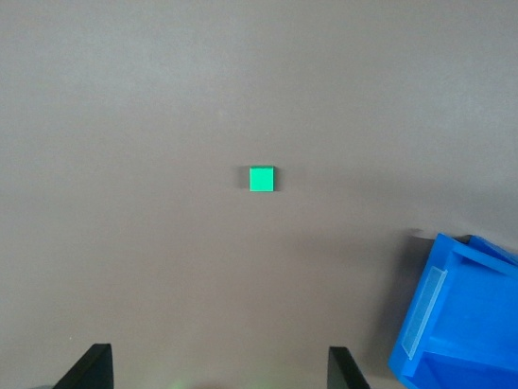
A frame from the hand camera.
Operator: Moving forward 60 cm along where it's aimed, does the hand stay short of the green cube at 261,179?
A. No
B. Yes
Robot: A.
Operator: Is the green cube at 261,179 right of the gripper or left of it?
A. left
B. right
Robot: B.
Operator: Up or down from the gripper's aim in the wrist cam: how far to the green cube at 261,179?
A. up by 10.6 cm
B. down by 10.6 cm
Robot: A.
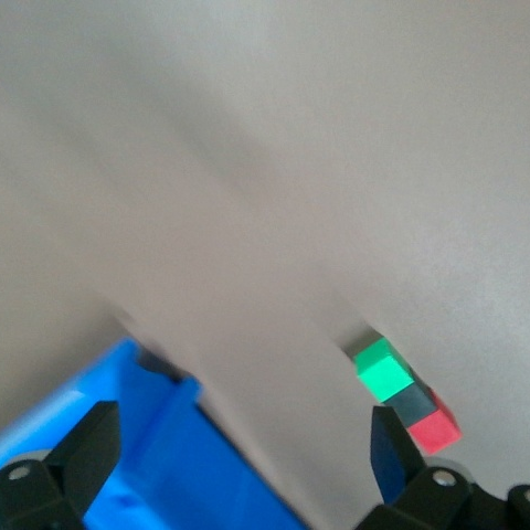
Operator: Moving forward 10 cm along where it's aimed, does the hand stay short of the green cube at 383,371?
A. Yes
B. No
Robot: A.
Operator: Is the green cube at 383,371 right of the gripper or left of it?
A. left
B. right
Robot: B.
